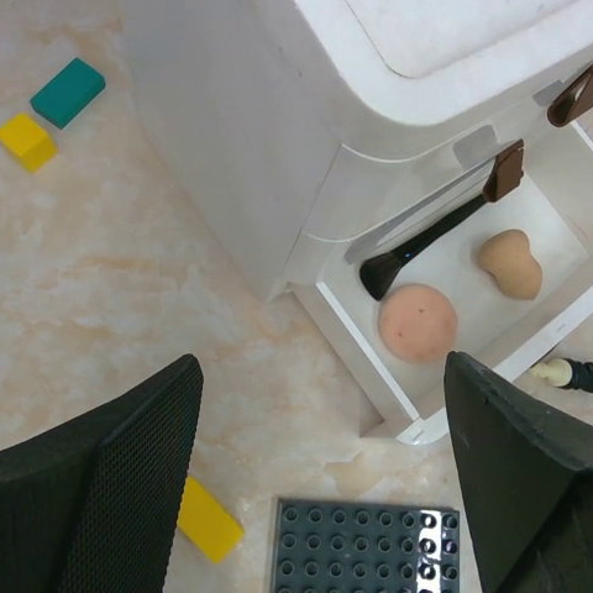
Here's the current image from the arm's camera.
Operator: In the wrist camera image, does the drawer @ (588, 225) need to be moved right or left to be at the green brick @ (72, 89)?
Robot: Left.
Operator: The drawer @ (588, 225) doesn't move. Which direction in the frame, up or down, does the green brick @ (72, 89) have to travel to reach it?
Robot: Down.
